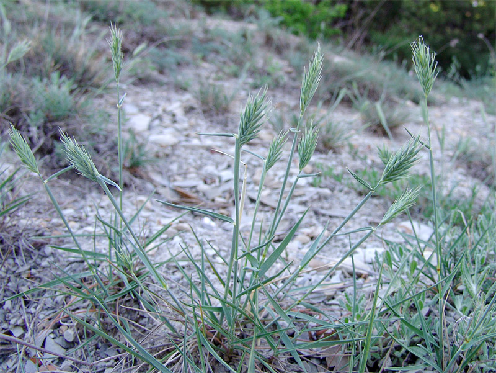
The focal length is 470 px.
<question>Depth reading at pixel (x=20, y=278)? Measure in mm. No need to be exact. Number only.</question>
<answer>475</answer>
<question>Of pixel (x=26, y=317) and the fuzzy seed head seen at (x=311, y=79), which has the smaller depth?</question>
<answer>fuzzy seed head seen at (x=311, y=79)</answer>
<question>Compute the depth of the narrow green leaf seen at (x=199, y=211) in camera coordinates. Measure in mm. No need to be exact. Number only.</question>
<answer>319</answer>
